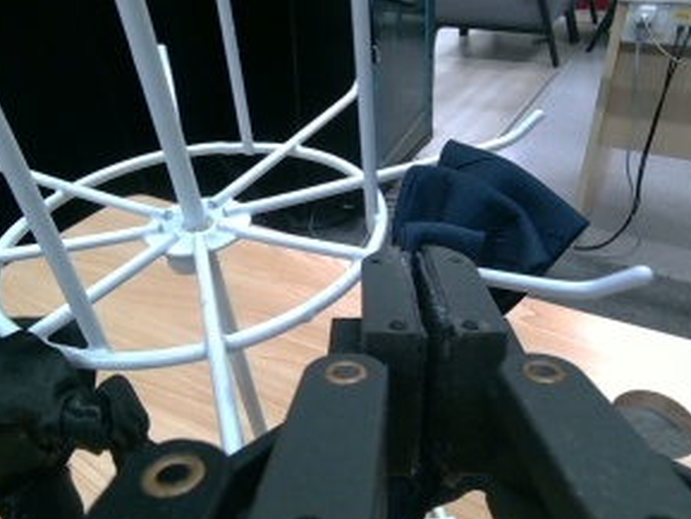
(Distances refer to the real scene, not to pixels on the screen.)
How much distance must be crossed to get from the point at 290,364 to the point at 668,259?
1.44m

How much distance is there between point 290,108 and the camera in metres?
1.33

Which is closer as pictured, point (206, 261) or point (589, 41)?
point (206, 261)

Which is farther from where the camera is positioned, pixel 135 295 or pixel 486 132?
pixel 486 132

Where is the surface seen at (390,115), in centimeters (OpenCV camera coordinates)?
(15.0, -46.4, 168.2)

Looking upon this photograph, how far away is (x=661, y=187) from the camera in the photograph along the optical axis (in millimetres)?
1749

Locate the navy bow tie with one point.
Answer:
[488,218]

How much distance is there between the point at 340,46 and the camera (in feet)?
4.34

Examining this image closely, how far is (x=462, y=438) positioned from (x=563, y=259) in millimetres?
1537

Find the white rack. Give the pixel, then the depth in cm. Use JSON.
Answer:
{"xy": [190, 230], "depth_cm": 13.3}

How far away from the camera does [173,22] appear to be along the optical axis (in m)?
1.26

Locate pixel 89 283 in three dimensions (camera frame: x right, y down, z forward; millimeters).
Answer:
(-224, 21, 466)

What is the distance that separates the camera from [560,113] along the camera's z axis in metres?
2.33

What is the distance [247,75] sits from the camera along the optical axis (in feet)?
4.35

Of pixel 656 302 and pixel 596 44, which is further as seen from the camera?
pixel 596 44

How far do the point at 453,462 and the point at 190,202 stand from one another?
0.09 m

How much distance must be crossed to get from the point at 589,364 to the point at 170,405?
281mm

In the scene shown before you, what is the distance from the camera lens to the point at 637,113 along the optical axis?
3.990 feet

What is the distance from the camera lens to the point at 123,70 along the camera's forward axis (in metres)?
1.29
